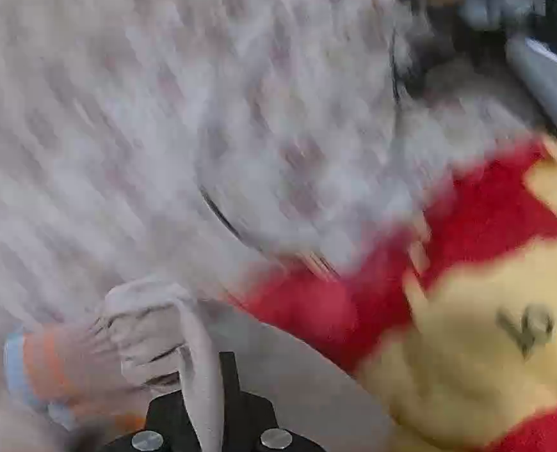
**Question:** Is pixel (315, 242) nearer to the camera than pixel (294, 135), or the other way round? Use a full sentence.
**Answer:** Comparing pixel (294, 135) and pixel (315, 242), the smaller distance from the camera belongs to pixel (315, 242).

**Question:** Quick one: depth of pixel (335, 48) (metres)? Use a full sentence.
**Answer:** The distance from the camera to pixel (335, 48) is 0.374 m.

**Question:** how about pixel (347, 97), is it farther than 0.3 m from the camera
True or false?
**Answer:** True.

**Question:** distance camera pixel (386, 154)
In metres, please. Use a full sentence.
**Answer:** The picture puts pixel (386, 154) at a depth of 0.317 m.

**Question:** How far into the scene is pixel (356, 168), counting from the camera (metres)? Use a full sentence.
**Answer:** In this image, the depth of pixel (356, 168) is roughly 0.327 m.

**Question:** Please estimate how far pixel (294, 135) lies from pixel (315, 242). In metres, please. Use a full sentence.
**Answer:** The estimated distance from pixel (315, 242) to pixel (294, 135) is 0.119 m.

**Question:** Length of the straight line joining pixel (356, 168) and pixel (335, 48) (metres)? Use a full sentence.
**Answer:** The straight-line distance between pixel (356, 168) and pixel (335, 48) is 0.140 m.

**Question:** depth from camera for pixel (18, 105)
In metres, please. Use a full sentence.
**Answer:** Pixel (18, 105) has a depth from the camera of 0.359 m.

